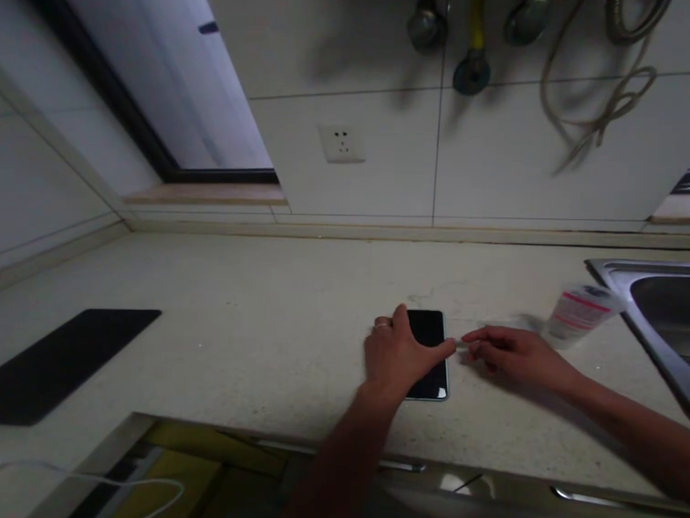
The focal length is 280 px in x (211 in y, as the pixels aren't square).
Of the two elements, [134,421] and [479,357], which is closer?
[479,357]

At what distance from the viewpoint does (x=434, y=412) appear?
0.302 metres

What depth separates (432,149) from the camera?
0.580 metres

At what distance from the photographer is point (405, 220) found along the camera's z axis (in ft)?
2.313

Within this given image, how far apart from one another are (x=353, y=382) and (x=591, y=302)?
32.9 centimetres

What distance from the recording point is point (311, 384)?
0.372m

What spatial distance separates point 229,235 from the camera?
0.927m

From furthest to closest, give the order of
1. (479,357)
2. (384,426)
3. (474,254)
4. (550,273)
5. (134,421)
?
(474,254) > (550,273) > (134,421) > (479,357) > (384,426)

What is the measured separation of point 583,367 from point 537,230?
0.426 meters

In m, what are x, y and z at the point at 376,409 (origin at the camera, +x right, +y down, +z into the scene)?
(0.035, 0.220, 0.285)

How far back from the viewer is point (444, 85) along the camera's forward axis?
0.505m

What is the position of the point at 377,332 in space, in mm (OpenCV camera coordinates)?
(47, 134, 374)

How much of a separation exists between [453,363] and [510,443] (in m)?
0.132

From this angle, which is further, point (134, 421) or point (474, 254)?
point (474, 254)

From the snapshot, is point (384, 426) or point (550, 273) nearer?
point (384, 426)

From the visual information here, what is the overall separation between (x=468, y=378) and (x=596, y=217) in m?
0.546

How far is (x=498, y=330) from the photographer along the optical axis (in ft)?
1.006

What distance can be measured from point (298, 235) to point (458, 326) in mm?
557

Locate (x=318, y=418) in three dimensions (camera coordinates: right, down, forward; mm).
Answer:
(-32, 257, 324)

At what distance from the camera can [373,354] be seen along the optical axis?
0.352 metres

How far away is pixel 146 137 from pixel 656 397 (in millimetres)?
1370

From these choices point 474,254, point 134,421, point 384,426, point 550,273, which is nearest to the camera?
point 384,426

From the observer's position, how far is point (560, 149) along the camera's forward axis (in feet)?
1.638
